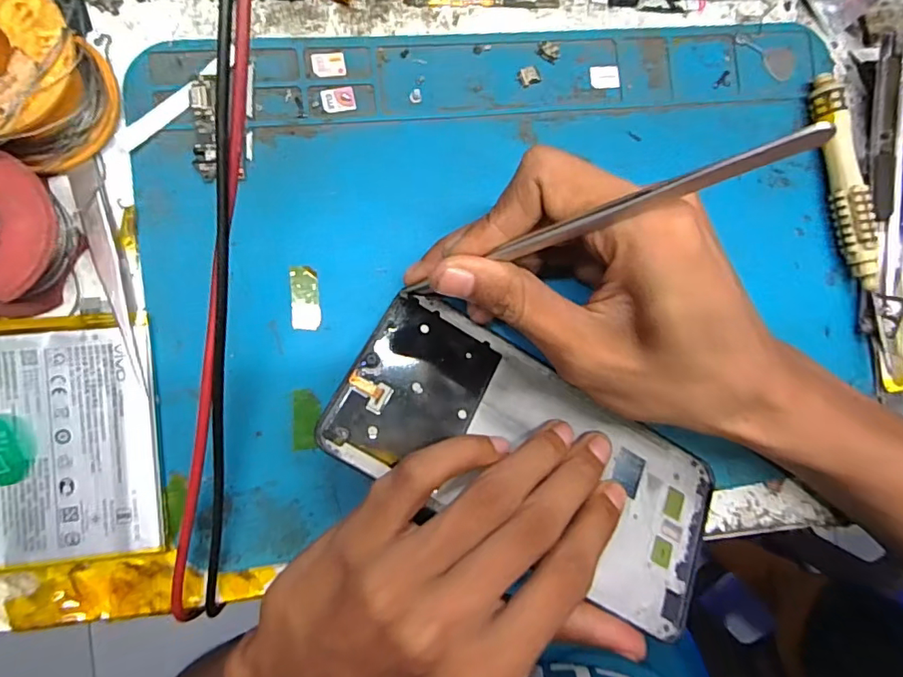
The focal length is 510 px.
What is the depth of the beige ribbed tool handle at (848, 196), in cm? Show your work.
Edges: (824, 73), (869, 292)
Physical size ≈ 9.7 cm
Apparent size = √((869 − 824)² + (292 − 73)²) = 224 px
Depth = focal length × physical size ÷ apparent size = 510 × 9.7 ÷ 224 = 22.1 cm
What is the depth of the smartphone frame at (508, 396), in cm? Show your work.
Edges: (356, 359), (699, 553)
Physical size ≈ 14.9 cm
Apparent size = √((699 − 356)² + (553 − 359)²) = 394 px
Depth = focal length × physical size ÷ apparent size = 510 × 14.9 ÷ 394 = 19.3 cm
